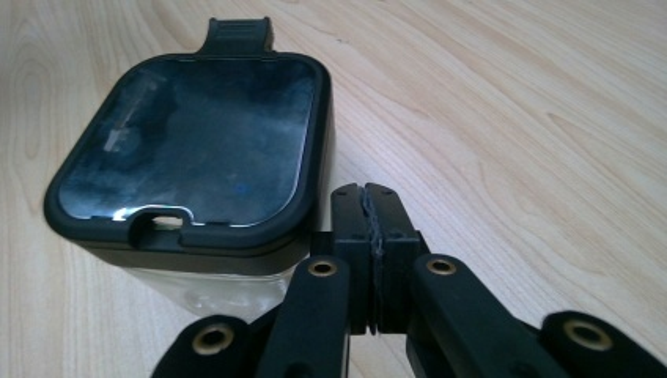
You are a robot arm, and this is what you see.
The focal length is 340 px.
the surface at (368, 177) depth from viewpoint (centimetres) ... 19
depth at the surface at (563, 120) (centimetres) ... 21
nearer of the surface at (601, 139) and the surface at (121, 353) ... surface at (121, 353)
